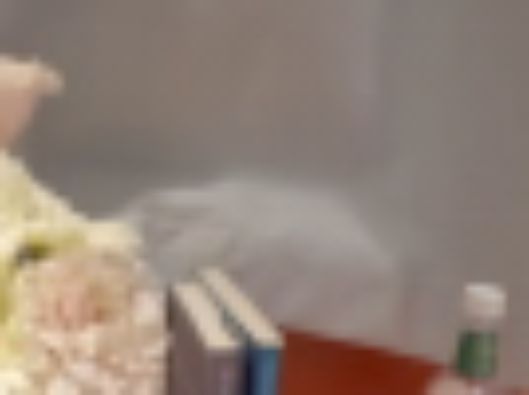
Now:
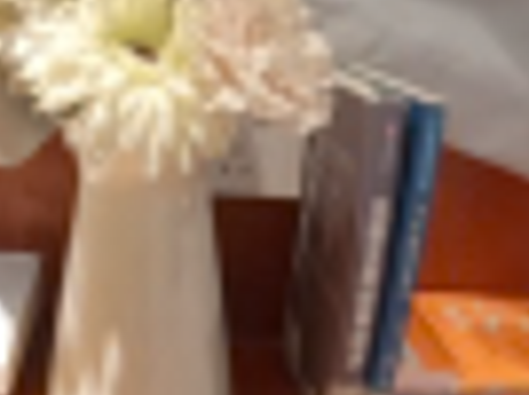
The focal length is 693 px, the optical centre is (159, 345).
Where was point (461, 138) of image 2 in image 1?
[319, 325]
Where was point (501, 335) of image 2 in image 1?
out of view
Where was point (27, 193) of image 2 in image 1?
out of view
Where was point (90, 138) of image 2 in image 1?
out of view
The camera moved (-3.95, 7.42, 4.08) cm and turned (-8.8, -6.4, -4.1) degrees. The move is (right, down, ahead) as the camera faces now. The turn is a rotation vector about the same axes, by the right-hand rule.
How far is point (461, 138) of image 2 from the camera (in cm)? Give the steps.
In image 1: (319, 325)
Lens distortion: too large to triangulate
Estimated depth: about 49.3 cm
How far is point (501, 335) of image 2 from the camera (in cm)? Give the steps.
In image 1: out of view, so can't triangulate
Estimated depth: about 50.0 cm
